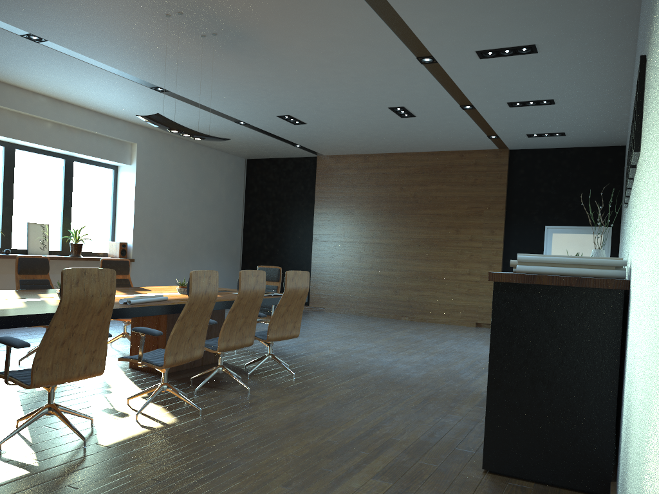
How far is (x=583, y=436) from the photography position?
3249 millimetres

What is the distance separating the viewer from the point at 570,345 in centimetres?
328

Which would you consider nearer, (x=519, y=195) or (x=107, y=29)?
(x=107, y=29)

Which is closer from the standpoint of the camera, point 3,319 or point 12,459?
point 12,459

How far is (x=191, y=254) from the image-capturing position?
12977mm

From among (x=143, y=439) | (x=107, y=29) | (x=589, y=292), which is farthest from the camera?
(x=107, y=29)

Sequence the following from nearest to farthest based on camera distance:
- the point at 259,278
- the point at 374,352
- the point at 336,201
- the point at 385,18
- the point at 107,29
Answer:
the point at 259,278
the point at 385,18
the point at 107,29
the point at 374,352
the point at 336,201

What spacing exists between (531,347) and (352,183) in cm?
1016

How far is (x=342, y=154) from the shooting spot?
1323cm

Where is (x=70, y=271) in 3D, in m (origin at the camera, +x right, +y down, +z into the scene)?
(-1.56, -0.01, 3.43)

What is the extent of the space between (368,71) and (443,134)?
147 inches

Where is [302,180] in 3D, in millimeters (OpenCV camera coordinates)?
(-667, -2268, 13910)

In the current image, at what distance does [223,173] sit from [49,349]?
35.6 ft

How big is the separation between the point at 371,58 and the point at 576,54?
233 cm

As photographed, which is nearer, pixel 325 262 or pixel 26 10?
pixel 26 10

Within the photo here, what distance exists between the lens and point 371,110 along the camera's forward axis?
30.4 feet

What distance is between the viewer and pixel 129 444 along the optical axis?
367 cm

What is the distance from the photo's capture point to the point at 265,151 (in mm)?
13426

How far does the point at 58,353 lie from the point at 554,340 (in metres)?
2.99

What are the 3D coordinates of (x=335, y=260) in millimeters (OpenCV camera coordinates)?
(144, -294, 13387)

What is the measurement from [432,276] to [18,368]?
8590 millimetres

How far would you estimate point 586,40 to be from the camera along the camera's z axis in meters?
6.02

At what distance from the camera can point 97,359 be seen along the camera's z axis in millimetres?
3805
